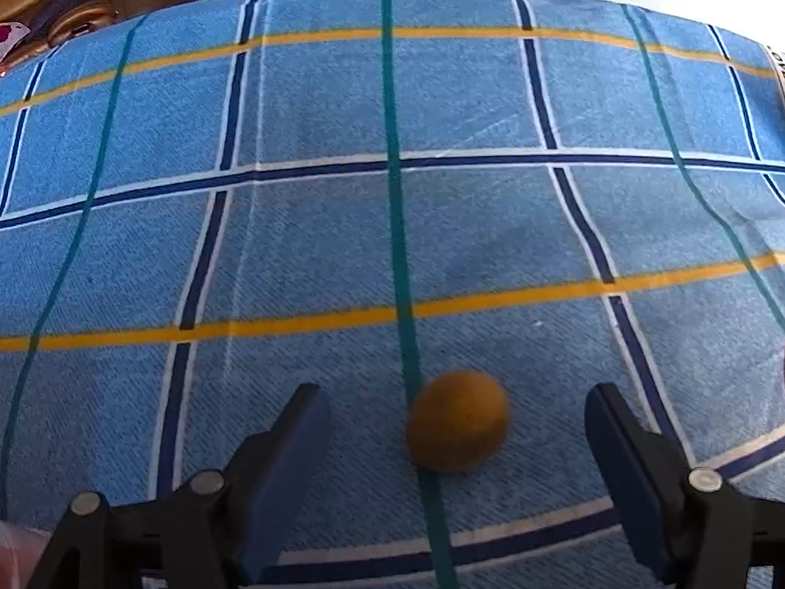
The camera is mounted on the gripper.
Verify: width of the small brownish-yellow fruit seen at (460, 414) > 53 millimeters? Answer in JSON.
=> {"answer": false}
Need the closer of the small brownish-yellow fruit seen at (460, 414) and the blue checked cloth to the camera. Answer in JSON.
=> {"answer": "small brownish-yellow fruit"}
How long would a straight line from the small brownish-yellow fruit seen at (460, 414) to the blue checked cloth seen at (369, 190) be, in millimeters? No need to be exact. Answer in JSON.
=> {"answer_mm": 110}
